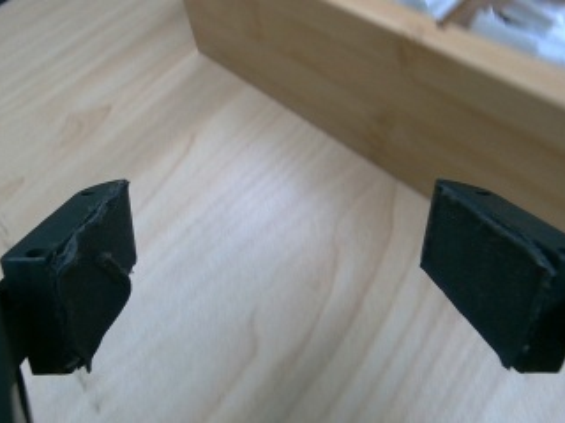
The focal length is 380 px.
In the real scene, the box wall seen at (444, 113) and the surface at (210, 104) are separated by 5.2 inches, point to point.
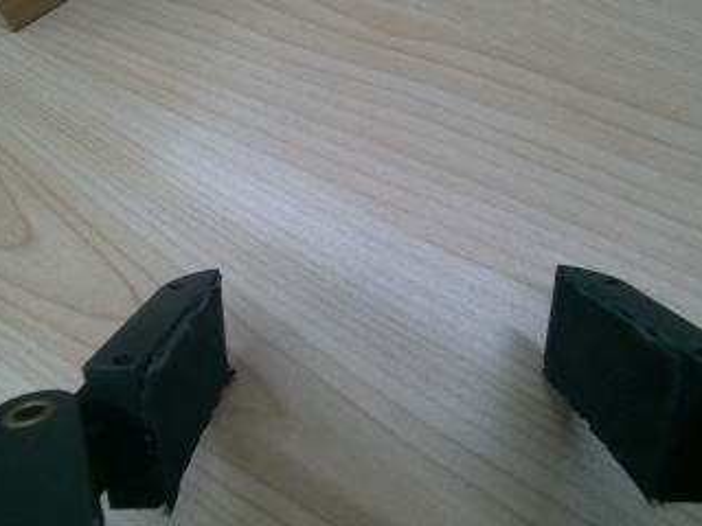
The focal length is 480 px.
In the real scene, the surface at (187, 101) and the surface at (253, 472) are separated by 4.3 inches, point to point.
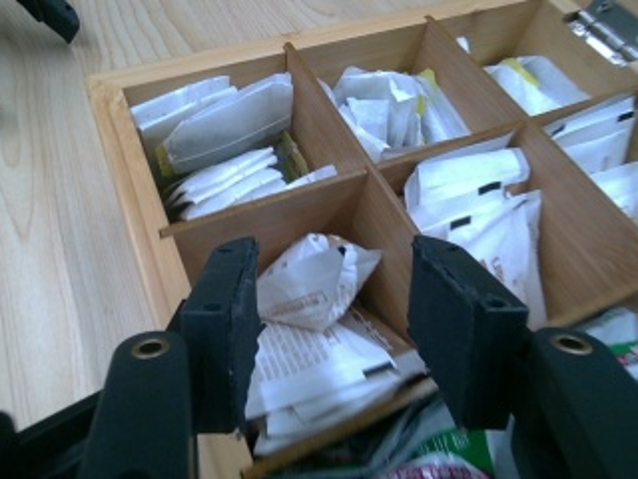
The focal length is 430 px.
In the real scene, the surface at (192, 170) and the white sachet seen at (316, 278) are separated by 3.2 inches, point to point.
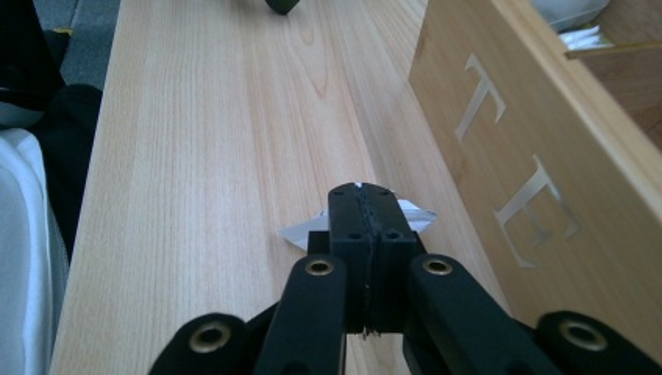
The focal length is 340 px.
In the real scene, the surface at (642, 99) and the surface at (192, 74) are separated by 8.6 inches, point to point.
